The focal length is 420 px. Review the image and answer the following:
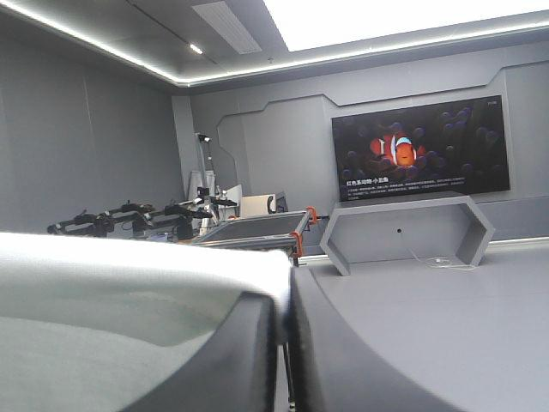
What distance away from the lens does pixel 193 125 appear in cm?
170.1

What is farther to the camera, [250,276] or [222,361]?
[250,276]

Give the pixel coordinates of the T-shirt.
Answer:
[128, 275]

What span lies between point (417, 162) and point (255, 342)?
1.529 metres

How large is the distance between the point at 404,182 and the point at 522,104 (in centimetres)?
45.8

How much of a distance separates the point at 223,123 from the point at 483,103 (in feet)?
3.089

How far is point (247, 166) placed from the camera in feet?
5.469

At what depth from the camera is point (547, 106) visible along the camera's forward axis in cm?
141.9

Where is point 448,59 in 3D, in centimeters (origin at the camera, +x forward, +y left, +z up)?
(148.0, -60.5, 43.9)

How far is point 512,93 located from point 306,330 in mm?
1609

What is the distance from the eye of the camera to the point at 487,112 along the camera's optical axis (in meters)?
1.463

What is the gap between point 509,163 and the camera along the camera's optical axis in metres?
1.459

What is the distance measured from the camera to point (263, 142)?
1.650m

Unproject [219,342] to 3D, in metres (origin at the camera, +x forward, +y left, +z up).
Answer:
(0.081, 0.010, -0.030)

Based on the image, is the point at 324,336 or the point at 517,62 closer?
the point at 324,336

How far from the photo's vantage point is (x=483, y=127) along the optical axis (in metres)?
1.469

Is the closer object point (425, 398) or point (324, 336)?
point (425, 398)

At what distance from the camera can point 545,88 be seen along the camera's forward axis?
1418mm
